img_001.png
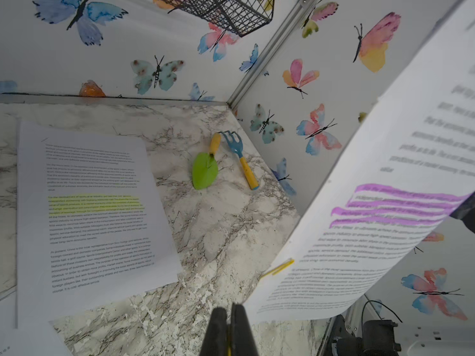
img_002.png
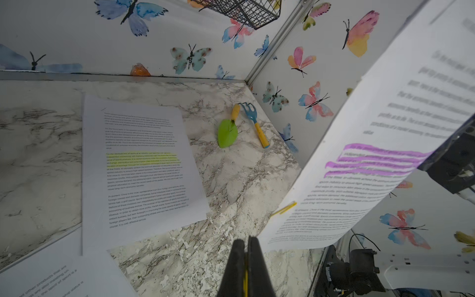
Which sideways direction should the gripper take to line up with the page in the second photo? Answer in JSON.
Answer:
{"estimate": "left"}
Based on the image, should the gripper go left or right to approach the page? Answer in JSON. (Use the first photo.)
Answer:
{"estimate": "left"}
